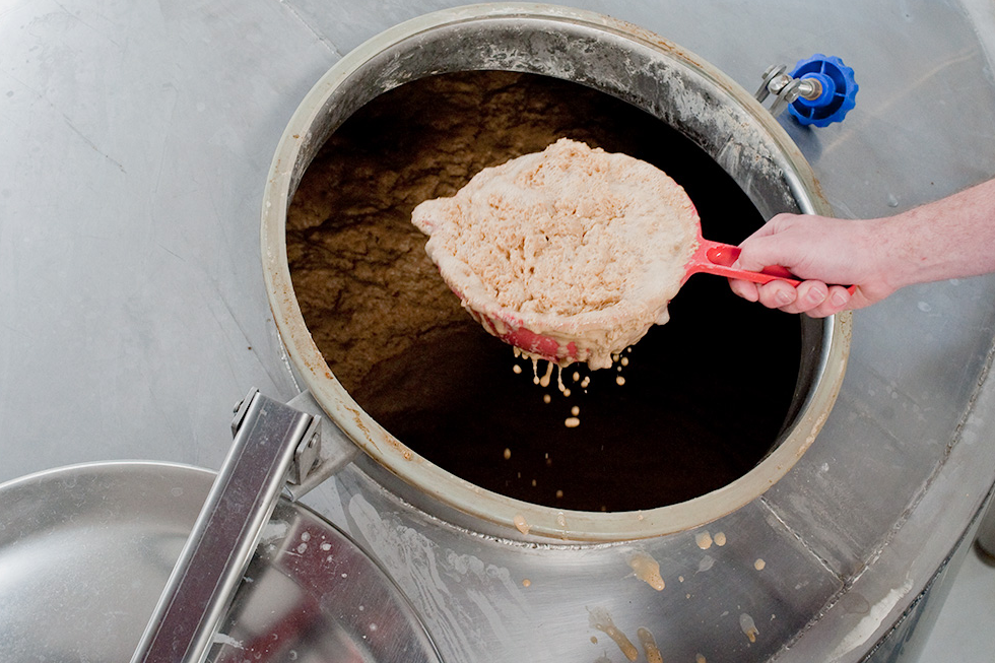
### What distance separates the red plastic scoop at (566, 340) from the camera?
Roughly 71.1cm.

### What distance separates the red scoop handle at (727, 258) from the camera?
Roughly 73.3cm.

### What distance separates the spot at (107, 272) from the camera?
Roughly 69.3cm.

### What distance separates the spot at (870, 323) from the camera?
Roughly 77.0cm.

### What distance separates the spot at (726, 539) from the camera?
Roughly 68.9cm.

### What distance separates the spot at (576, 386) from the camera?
Roughly 87.6cm.

